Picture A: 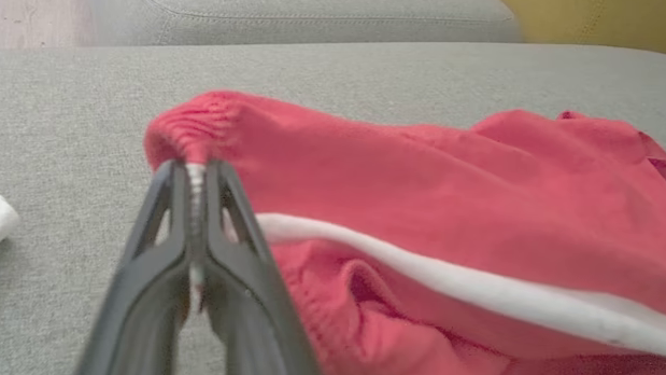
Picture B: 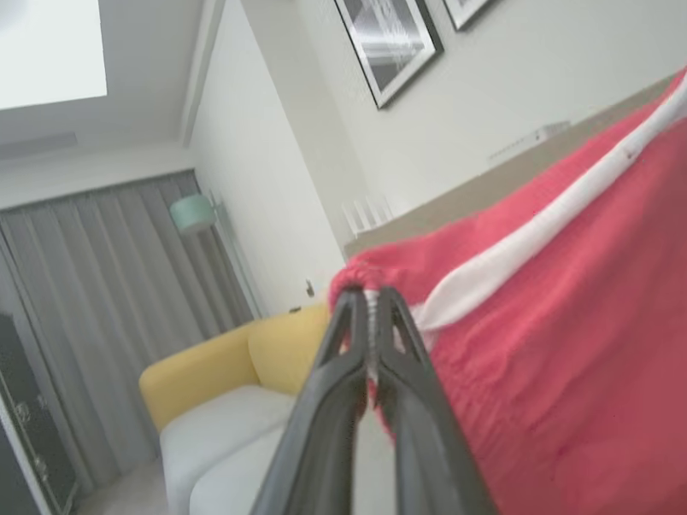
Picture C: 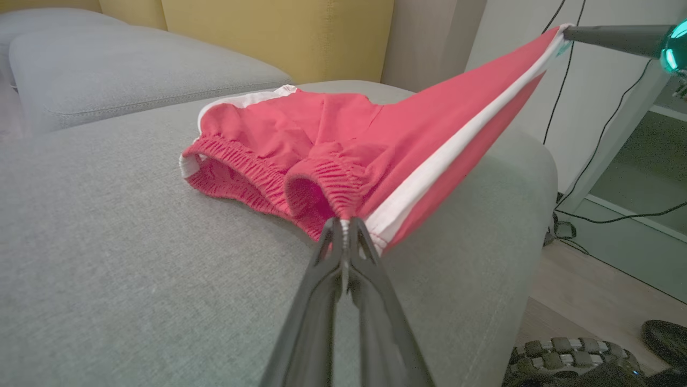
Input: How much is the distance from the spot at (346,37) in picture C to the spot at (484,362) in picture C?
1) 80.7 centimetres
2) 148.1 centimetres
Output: 1
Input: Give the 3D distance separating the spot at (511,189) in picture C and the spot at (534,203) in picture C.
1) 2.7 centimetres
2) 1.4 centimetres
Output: 1
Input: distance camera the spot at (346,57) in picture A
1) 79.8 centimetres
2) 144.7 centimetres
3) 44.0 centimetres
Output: 3
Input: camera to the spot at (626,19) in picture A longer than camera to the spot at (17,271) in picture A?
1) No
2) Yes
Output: 2
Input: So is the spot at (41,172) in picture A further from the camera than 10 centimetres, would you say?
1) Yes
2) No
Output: 1
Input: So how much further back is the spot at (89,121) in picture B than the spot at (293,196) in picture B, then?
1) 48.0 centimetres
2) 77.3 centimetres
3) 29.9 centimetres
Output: 2
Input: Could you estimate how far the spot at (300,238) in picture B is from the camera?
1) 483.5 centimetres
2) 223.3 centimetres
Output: 2
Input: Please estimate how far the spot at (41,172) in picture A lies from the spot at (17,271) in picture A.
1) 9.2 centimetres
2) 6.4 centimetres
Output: 2
